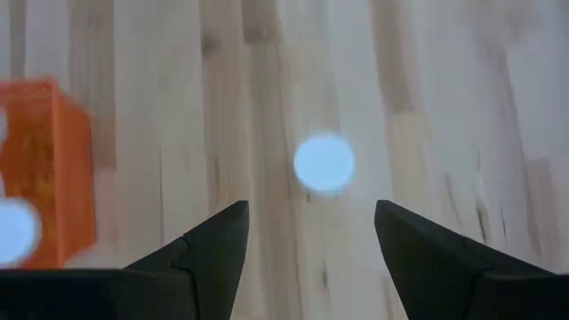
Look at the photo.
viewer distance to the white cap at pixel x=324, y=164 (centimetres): 21.0
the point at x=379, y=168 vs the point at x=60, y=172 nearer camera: point at x=60, y=172
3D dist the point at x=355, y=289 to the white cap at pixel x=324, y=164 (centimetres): 13.1
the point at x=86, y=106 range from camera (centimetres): 28.3
